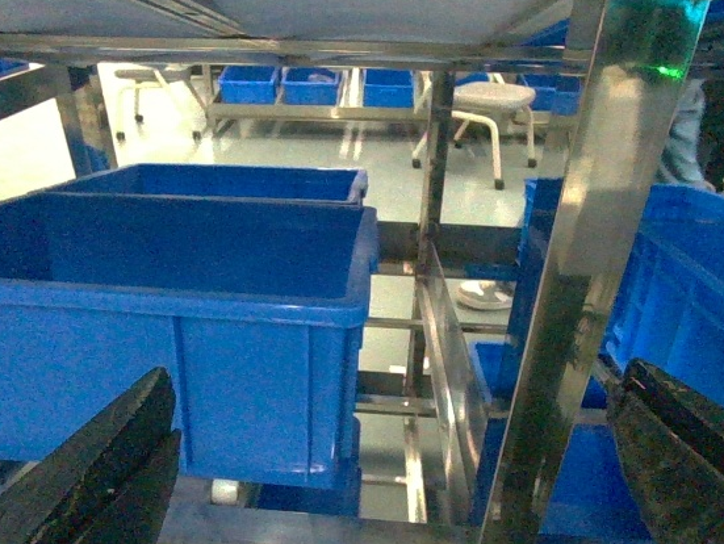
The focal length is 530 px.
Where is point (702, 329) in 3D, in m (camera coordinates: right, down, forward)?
(0.291, 0.049, 0.458)

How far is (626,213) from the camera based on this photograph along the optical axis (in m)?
0.239

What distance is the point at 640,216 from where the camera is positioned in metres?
0.239

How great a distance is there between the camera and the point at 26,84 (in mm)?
884

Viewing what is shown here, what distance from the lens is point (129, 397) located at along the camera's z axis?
0.299 feet

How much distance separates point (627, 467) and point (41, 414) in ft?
1.504

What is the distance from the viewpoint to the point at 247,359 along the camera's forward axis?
388mm

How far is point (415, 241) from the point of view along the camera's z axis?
1081mm

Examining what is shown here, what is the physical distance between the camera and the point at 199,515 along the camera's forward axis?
415mm

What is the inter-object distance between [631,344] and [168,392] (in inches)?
23.50

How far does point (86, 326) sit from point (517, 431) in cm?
30.8

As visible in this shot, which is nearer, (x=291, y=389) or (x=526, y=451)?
(x=526, y=451)

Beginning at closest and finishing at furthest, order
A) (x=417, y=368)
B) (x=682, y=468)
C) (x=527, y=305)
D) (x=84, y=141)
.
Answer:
(x=682, y=468) < (x=527, y=305) < (x=84, y=141) < (x=417, y=368)

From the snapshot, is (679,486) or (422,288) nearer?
(679,486)

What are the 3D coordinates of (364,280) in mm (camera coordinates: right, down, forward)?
(2, 7, 414)

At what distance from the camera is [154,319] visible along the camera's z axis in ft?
1.246

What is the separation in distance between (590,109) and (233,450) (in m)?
0.354

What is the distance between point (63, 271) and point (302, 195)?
0.440 metres

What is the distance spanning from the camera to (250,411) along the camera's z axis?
0.407m

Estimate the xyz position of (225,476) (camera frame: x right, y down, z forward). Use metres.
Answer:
(-0.112, 0.168, 0.434)

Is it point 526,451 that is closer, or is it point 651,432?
point 651,432

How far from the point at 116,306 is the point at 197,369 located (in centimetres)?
7.5

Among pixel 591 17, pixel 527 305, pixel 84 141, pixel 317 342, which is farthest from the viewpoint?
pixel 84 141
